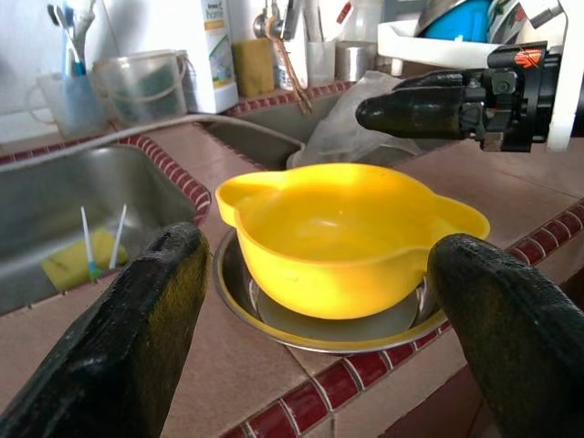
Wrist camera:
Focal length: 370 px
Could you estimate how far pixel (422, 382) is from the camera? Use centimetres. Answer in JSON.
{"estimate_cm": 22.8}

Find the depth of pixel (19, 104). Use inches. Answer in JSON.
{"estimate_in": 20.4}

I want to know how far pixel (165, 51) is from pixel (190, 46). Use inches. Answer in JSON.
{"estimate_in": 2.0}

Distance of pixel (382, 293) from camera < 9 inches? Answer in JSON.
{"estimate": true}

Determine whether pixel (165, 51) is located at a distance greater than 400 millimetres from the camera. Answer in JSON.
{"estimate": true}

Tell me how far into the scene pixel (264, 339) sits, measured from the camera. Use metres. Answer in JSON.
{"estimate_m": 0.204}

